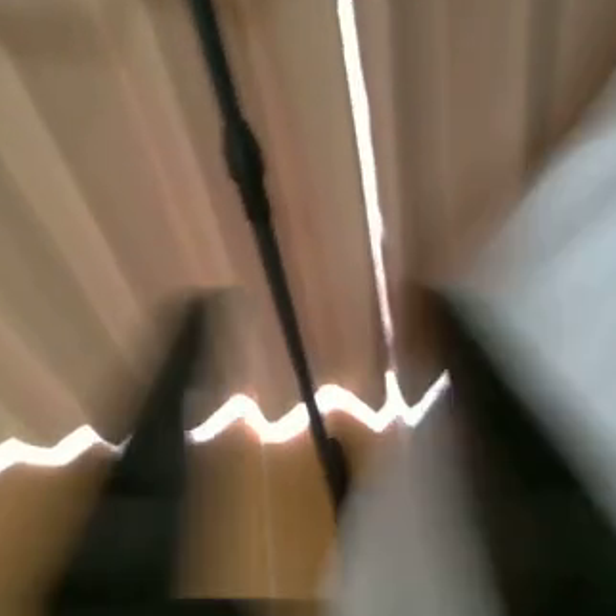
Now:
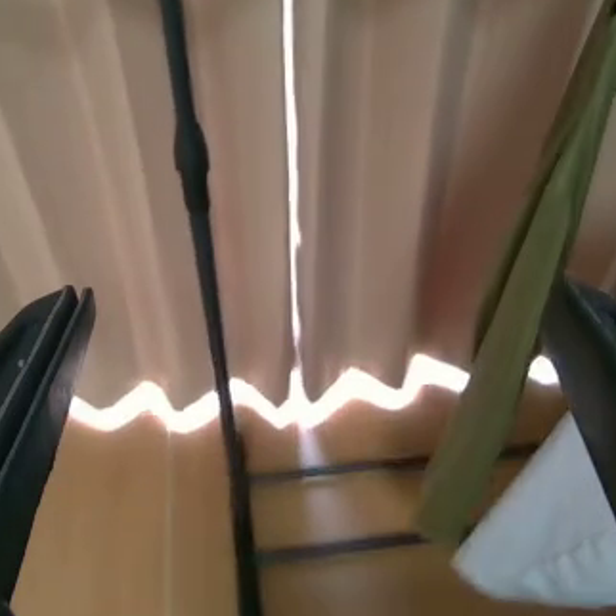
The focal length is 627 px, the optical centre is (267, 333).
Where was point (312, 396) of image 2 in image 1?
[411, 398]
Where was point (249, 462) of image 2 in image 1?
[351, 470]
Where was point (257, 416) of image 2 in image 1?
[355, 422]
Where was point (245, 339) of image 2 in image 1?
[333, 343]
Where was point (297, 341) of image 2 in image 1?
[390, 340]
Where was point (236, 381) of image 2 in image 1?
[330, 388]
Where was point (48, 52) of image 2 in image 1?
[91, 64]
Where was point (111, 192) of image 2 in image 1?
[175, 203]
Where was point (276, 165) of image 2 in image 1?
[347, 153]
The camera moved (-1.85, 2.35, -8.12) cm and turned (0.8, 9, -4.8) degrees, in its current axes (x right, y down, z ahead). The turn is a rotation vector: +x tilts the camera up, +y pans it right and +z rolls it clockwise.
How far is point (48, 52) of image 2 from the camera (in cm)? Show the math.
Same point in image 1: (91, 64)
Lens distortion: small
With the camera's turn undone = (91, 64) rotated by (-0.8, -9, 4.8) degrees = (5, 41)
Shift in x = 5 − 48 = -43 px
Pixels from centre = 5 − 267 = -262 px
Depth = (focal length × move right − pixels from centre × move ahead) ÷ shift = (627 × (-1.85) − (-262) × (-8.12)) ÷ (-43) = (-1159.95 − 2127.44) ÷ (-43) = -3287.39 ÷ (-43) = 76.5 cm
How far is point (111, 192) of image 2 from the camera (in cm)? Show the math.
Same point in image 1: (175, 203)
Lens distortion: small
With the camera's turn undone = (175, 203) rotated by (-0.8, -9, 4.8) degrees = (83, 196)
Shift in x = 83 − 111 = -28 px
Pixels from centre = 83 − 267 = -184 px
Depth = (focal length × move right − pixels from centre × move ahead) ÷ shift = (627 × (-1.85) − (-184) × (-8.12)) ÷ (-28) = (-1159.95 − 1494.08) ÷ (-28) = -2654.03 ÷ (-28) = 94.8 cm
